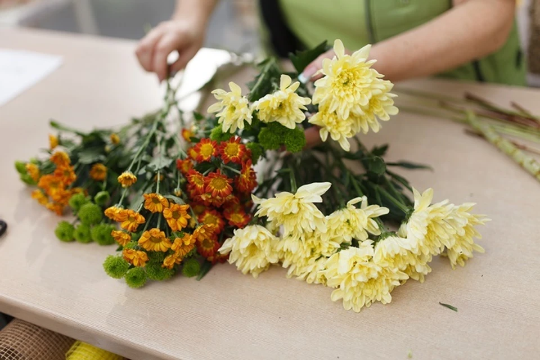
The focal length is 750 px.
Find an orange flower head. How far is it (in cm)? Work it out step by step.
Position in the image: (154, 241)
Edges: (140, 237), (171, 244)
Size in pixels = sqrt((171 - 140)**2 + (244 - 237)**2) = 32 px
True size ~ 3.3 cm
Depth = focal length * true size / size in pixels = 750 * 3.3 / 32 = 77.3 cm
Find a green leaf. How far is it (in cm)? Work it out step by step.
Position in the image: (409, 165)
Edges: (386, 162), (432, 168)
Size in pixels = sqrt((432 - 386)**2 + (168 - 162)**2) = 46 px
True size ~ 5.6 cm
Depth = focal length * true size / size in pixels = 750 * 5.6 / 46 = 91.3 cm
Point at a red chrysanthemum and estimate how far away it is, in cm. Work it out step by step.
Position in the image: (246, 178)
Edges: (244, 193), (248, 160)
Size in pixels = sqrt((248 - 244)**2 + (193 - 160)**2) = 33 px
True size ~ 3.5 cm
Depth = focal length * true size / size in pixels = 750 * 3.5 / 33 = 79.5 cm
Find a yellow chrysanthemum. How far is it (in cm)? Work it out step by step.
Position in the image: (295, 209)
Edges: (255, 214), (322, 201)
Size in pixels = sqrt((322 - 255)**2 + (214 - 201)**2) = 68 px
True size ~ 6.9 cm
Depth = focal length * true size / size in pixels = 750 * 6.9 / 68 = 76.1 cm
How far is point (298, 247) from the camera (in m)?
0.797
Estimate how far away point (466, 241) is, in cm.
79.7
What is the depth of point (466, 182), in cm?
94.3
